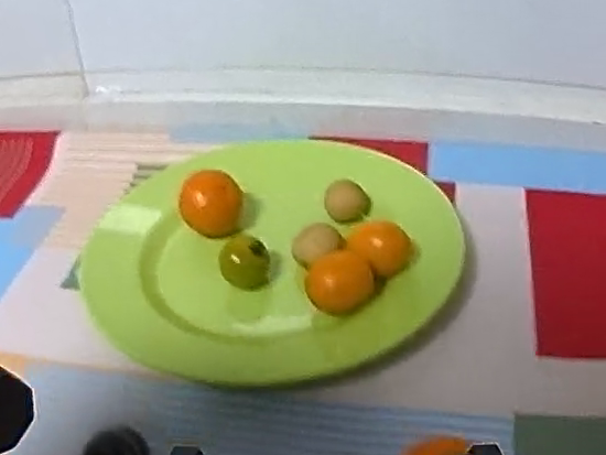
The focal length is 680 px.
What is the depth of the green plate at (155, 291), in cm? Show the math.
Physical size ≈ 21.6 cm
Edge pixels: (80, 271), (464, 256)
Apparent size = √((464 - 80)² + (271 - 256)²) = 384 px
Distance = focal length × physical size / apparent size = 680 × 21.6 / 384 = 38.3 cm
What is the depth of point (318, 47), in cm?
45.6
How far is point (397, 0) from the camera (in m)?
0.422
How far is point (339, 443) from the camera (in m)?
0.298
